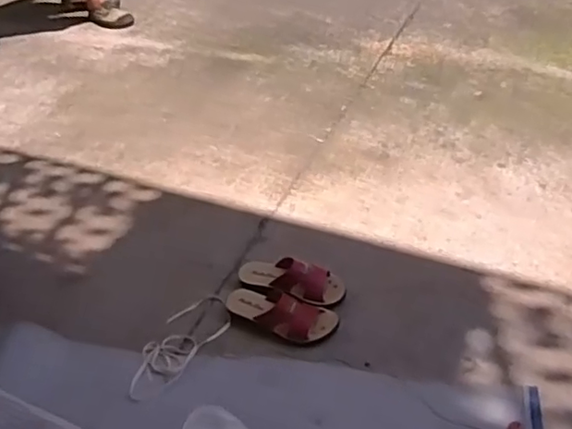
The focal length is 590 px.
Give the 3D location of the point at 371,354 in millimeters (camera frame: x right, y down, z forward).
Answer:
(164, 267, 1116)

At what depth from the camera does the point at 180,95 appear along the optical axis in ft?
6.367

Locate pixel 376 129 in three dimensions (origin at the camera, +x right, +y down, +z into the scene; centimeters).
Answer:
(25.8, -24.1, 166.7)

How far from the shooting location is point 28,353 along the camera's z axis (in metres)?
1.143

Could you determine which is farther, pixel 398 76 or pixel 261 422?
pixel 398 76

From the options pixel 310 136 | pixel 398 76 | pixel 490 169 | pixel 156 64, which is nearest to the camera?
pixel 490 169

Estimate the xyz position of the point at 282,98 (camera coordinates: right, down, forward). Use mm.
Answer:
(-12, -367, 1854)

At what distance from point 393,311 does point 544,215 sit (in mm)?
462

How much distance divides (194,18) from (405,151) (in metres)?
1.222

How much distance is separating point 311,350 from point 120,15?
181.8 centimetres

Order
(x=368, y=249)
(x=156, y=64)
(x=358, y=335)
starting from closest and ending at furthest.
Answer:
(x=358, y=335), (x=368, y=249), (x=156, y=64)

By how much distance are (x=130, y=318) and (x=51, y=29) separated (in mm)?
1708

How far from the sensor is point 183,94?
1947 millimetres

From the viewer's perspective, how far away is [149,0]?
252.9 cm

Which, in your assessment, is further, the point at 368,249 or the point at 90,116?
the point at 90,116

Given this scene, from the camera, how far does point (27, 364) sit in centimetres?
111.9

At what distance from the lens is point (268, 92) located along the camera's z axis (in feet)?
6.208

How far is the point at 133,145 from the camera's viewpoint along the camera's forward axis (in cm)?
172.4

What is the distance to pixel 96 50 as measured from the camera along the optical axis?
225.2cm

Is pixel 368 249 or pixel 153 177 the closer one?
pixel 368 249

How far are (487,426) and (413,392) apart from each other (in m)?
0.131

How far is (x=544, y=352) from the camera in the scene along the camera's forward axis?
1078 mm

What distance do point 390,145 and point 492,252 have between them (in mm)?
456
